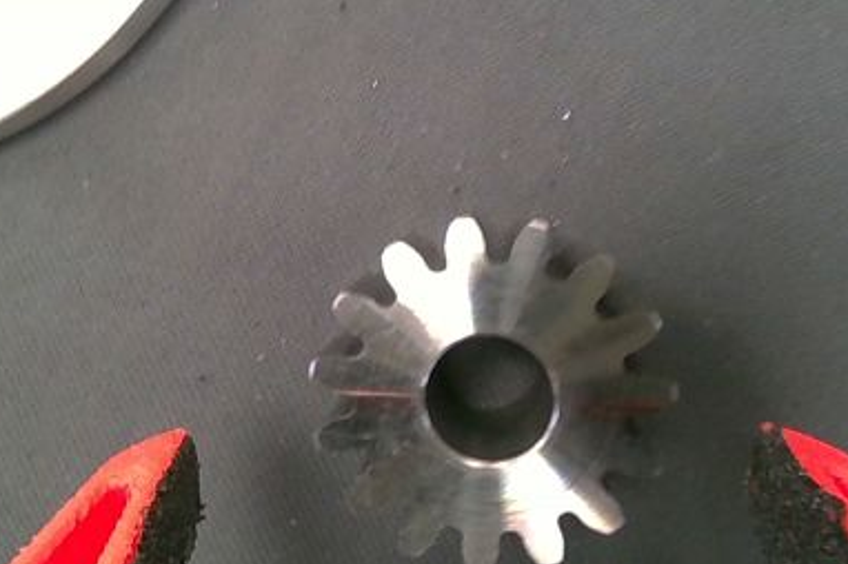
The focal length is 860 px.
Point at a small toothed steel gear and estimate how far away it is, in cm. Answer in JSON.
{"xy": [489, 389], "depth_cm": 11.9}
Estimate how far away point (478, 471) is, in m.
0.114
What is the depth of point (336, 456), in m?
0.123
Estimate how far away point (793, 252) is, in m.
0.118
